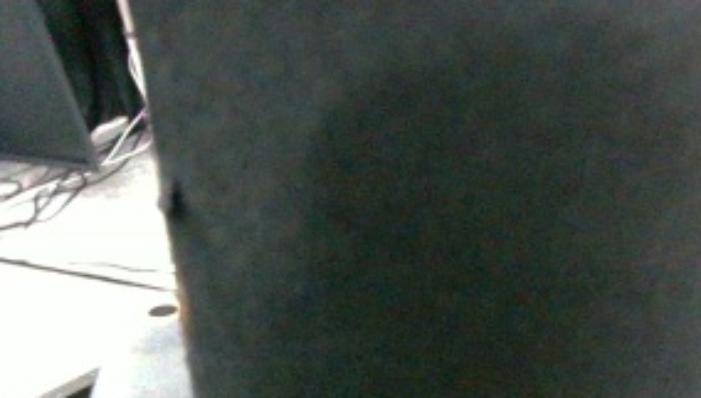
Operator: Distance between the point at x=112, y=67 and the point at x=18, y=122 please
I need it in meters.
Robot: Roughly 0.38 metres.
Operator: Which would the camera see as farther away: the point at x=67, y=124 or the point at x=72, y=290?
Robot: The point at x=67, y=124.
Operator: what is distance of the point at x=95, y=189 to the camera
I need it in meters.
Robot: Roughly 1.56 metres.
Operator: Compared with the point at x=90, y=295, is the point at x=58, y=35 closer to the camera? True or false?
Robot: False.
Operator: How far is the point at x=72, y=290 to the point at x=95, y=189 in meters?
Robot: Roughly 0.52 metres.
